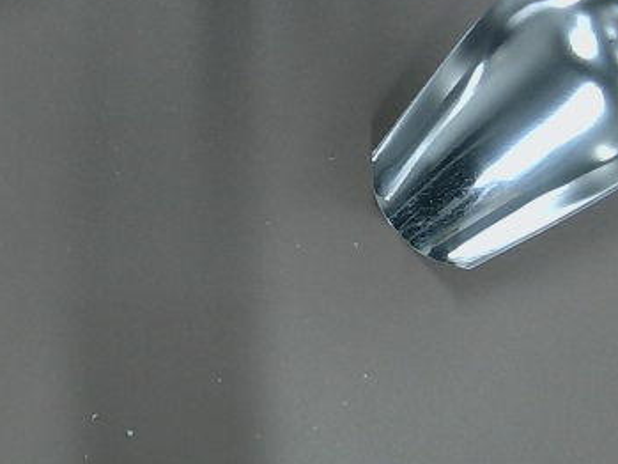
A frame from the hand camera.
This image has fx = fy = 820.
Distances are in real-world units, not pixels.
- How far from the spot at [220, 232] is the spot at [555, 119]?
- The straight-line distance between the spot at [555, 119] and the spot at [220, 232] is 0.164 m.
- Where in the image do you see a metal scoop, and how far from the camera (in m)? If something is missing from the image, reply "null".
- [542, 117], 0.372 m
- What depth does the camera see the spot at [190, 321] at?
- The spot at [190, 321] lies at roughly 0.399 m from the camera.
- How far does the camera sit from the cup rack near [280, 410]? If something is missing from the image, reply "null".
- null
